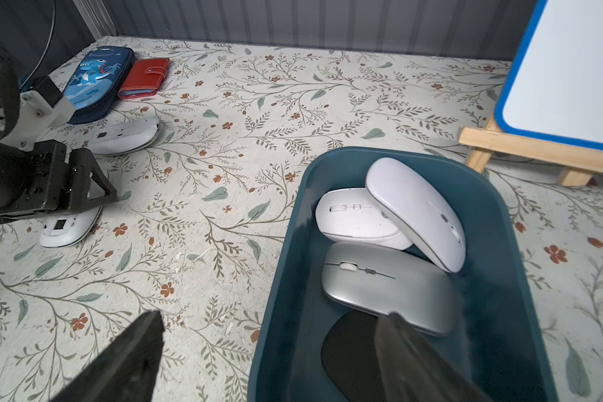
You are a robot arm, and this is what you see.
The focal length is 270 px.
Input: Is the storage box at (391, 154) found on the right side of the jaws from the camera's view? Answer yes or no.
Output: Yes.
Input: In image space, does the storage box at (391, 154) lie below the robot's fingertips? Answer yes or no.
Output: No.
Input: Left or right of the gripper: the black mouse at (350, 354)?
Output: Right.
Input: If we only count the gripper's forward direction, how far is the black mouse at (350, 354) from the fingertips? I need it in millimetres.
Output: 71 millimetres.
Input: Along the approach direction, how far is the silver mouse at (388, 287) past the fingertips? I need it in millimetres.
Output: 102 millimetres.
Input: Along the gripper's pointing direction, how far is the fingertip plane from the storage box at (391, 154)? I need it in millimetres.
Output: 185 millimetres.
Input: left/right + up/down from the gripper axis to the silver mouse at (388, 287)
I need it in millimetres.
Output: Right by 96 millimetres; down by 94 millimetres.
